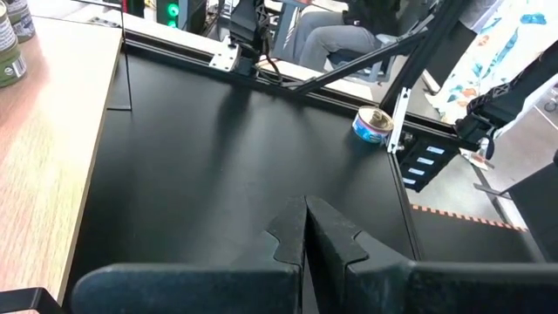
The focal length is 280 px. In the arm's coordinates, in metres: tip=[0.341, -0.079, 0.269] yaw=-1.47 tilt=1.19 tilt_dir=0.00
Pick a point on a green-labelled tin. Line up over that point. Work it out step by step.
Green-labelled tin: pixel (20, 16)
Where the gripper would land: below the image
Error right in the image ~ -0.299 m
Error up in the image ~ 0.279 m
Image right, in the arm's axes = (cos(yaw), sin(yaw)) = (cos(-1.47), sin(-1.47)) = (0.101, -0.995)
Image up, in the arm's axes = (-sin(yaw), cos(yaw)) = (0.995, 0.101)
Move = error right * image right + error up * image up = -0.299 * (0.101, -0.995) + 0.279 * (0.995, 0.101) = (0.247, 0.326) m
Goal = tip + move = (0.341, -0.079) + (0.247, 0.326) = (0.588, 0.247) m
Length of the move = sqrt(0.247**2 + 0.326**2) = 0.409 m
Already lined up (within 0.02 m)? 0.409 >= 0.02, so no
